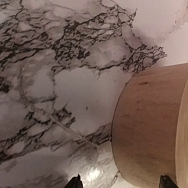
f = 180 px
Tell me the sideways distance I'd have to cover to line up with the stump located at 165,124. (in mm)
right 25 millimeters
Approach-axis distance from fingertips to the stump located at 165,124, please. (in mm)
19 millimeters
